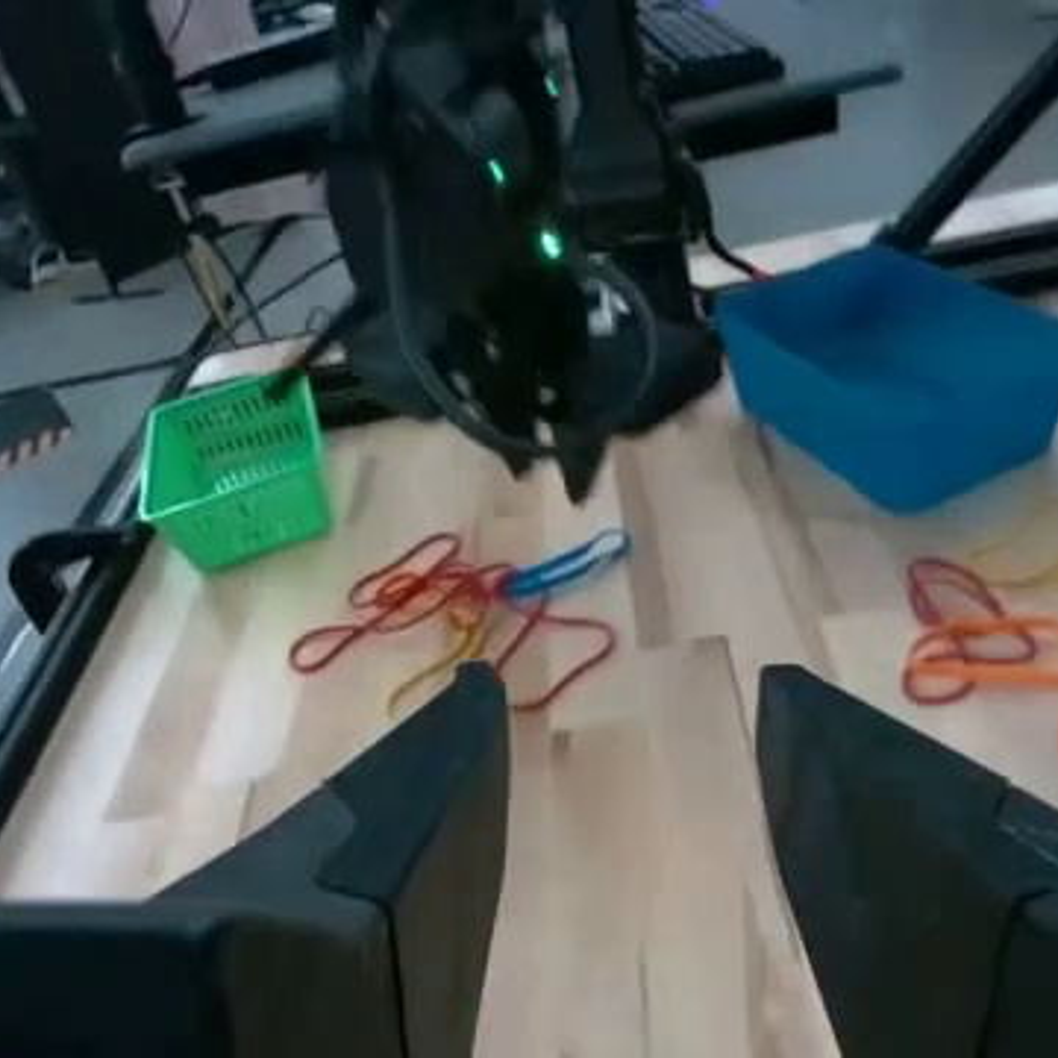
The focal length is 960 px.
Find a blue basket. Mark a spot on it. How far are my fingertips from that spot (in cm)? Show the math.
Where the fingertips would meet: at (637, 704), depth ≈ 11.0 cm
Blue basket: at (903, 368), depth ≈ 60.7 cm
Forward = object depth - fingertip depth = 60.7 - 11.0 = 49.7 cm
Right of the fingertips ≈ 21.6 cm
Down from the fingertips ≈ -12.7 cm
Straight-line distance = sqrt(forward^2 + right^2 + down^2) = sqrt(49.7^2 + 21.6^2 + (-12.7)^2) = 55.7 cm
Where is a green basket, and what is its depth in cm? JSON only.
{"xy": [236, 501], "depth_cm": 56.3}
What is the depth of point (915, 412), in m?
0.46
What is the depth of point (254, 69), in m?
1.11
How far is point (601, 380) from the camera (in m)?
0.38
